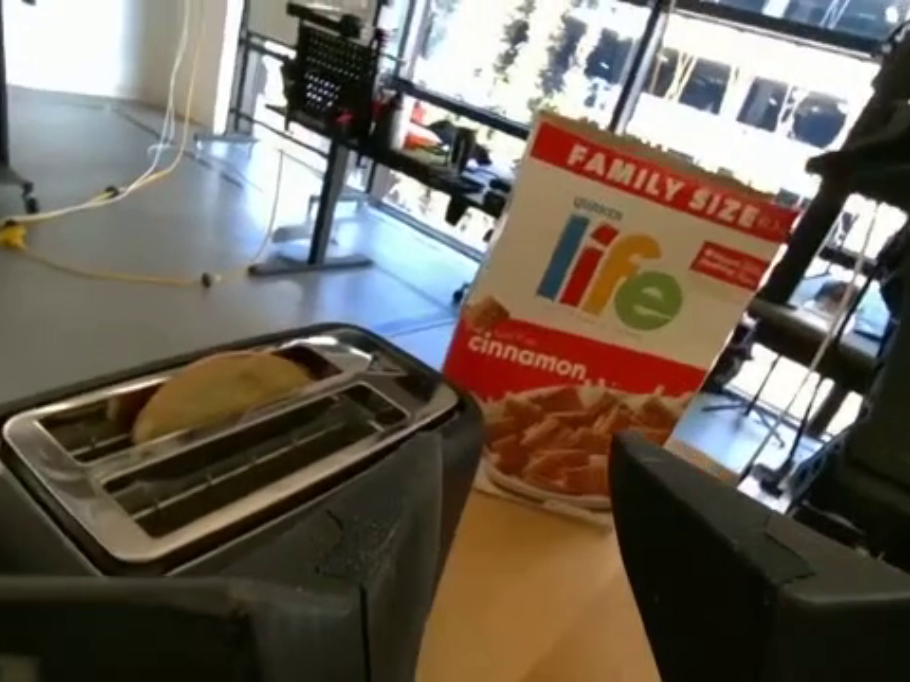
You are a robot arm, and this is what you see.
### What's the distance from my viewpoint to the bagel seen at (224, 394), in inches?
It's about 11.1 inches away.

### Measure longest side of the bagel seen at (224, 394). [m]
Approximately 0.081 metres.

